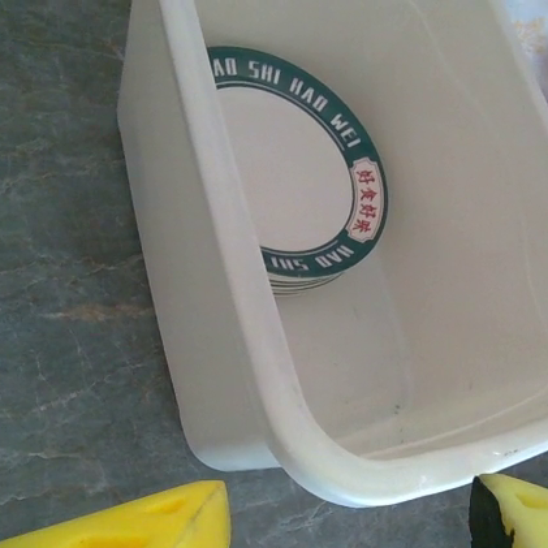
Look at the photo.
**Question:** right shift needed to reach the bin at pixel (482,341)? Reply YES or NO.
**Answer:** YES

**Question:** How far to go forward till I'm level with the bin (meters)? Leave out the unit.
**Answer:** 0.241

